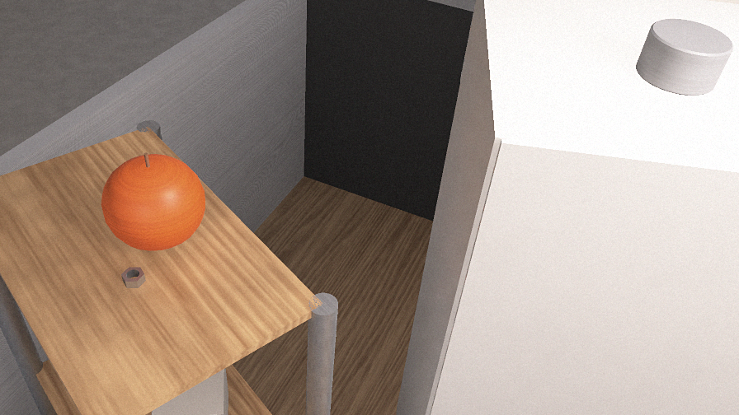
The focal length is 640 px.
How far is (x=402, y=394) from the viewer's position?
31.79 inches

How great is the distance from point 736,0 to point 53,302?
23.81 inches

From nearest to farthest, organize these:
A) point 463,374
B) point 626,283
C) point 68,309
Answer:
1. point 626,283
2. point 68,309
3. point 463,374

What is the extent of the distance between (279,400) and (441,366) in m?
0.488

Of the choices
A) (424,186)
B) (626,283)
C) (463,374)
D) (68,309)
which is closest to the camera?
(626,283)

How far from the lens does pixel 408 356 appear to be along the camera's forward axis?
772mm

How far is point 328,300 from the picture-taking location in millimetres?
430

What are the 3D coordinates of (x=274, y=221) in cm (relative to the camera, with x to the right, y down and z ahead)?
(-17.0, 2.6, 115.0)

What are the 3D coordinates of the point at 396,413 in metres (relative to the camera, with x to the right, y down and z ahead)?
(0.036, 0.281, 0.878)

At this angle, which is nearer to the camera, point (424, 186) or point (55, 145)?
point (55, 145)

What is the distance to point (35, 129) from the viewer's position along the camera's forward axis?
7.784 ft

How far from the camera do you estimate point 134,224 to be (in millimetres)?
413

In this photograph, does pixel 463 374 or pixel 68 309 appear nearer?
pixel 68 309

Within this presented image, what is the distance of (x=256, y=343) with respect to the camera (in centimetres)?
40.0

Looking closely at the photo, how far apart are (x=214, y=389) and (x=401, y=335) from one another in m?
0.462

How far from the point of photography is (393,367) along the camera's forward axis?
3.071 feet

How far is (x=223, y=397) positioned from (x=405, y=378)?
286 millimetres

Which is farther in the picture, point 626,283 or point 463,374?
point 463,374

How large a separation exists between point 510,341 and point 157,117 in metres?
0.522

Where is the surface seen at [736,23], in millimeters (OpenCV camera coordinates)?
(262, -131, 459)

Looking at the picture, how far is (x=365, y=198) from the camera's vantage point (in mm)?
1218

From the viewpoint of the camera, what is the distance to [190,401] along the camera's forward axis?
54.8 centimetres

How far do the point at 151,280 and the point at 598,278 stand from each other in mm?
284
